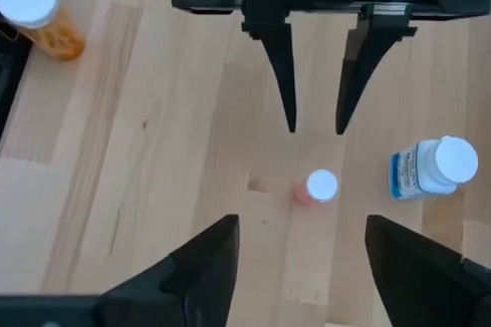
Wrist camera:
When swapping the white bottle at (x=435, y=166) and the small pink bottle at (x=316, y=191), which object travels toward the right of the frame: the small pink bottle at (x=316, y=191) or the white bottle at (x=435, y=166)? the small pink bottle
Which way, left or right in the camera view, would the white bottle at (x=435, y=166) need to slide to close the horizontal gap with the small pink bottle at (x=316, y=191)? left
